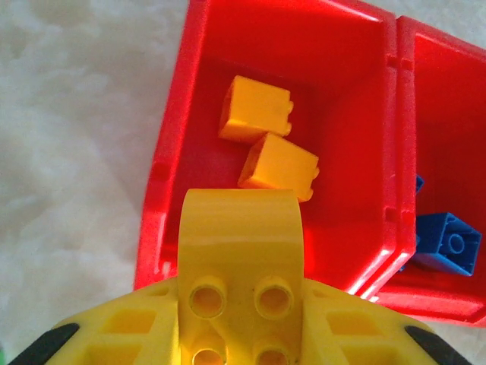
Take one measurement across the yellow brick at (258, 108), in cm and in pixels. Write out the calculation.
True size ≈ 3.8 cm
Opposite edges: (253, 142), (262, 83)
Size in pixels = √((262 - 253)² + (142 - 83)²) = 60 px
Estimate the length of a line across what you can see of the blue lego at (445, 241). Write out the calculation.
True size ≈ 4.0 cm
Opposite edges: (439, 269), (452, 214)
Size in pixels = √((452 - 439)² + (269 - 214)²) = 57 px
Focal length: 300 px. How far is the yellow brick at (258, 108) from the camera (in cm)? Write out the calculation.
Depth = focal length × true size / size in pixels = 300 × 3.8 / 60 = 19.0 cm
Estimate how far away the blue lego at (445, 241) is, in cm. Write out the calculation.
Depth = focal length × true size / size in pixels = 300 × 4.0 / 57 = 21.1 cm
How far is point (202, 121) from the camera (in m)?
0.211
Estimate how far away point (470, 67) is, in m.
0.198
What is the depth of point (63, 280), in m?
0.172
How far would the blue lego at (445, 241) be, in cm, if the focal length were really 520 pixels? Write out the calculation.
Depth = focal length × true size / size in pixels = 520 × 4.0 / 57 = 36.5 cm
